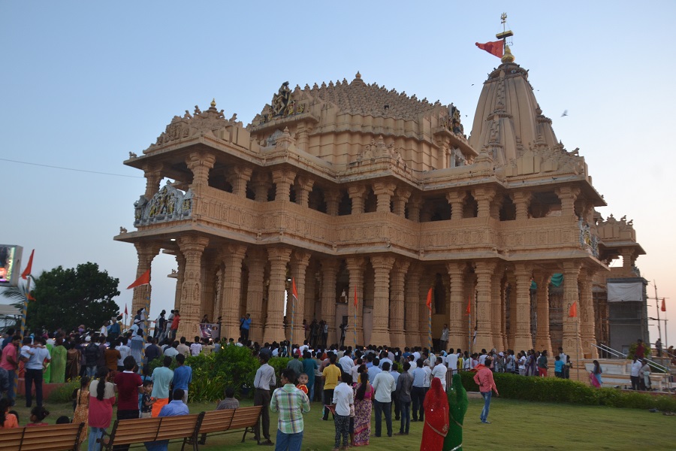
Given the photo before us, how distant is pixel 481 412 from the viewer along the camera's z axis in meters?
18.0

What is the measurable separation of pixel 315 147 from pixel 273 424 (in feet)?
83.4

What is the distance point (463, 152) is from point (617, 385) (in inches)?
911

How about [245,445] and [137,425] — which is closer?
[137,425]

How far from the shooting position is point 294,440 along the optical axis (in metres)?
9.41

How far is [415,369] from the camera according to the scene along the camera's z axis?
15.7 meters

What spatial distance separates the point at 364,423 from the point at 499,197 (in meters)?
22.6

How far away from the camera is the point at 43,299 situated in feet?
156

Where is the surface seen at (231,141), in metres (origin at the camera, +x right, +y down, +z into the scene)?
(-5.11, -4.02, 28.75)

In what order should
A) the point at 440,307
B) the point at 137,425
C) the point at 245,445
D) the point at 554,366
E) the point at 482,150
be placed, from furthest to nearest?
the point at 440,307 > the point at 482,150 > the point at 554,366 > the point at 245,445 > the point at 137,425

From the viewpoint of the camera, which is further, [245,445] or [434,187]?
[434,187]

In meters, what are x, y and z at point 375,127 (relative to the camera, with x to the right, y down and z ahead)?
(2.35, -6.21, 37.88)

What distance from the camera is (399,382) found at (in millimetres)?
14258

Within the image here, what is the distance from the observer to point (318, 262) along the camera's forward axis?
116 ft

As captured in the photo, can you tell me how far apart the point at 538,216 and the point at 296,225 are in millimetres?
15003

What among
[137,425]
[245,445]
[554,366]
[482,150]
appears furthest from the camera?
[482,150]

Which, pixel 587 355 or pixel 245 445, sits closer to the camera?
pixel 245 445

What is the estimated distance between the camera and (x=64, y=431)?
910 centimetres

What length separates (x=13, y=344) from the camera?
597 inches

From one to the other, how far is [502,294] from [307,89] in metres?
18.3

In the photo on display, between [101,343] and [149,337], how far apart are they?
4.08 meters

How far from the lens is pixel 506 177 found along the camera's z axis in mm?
32094

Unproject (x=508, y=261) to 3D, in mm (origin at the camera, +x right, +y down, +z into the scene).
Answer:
(9091, 1938, 31828)
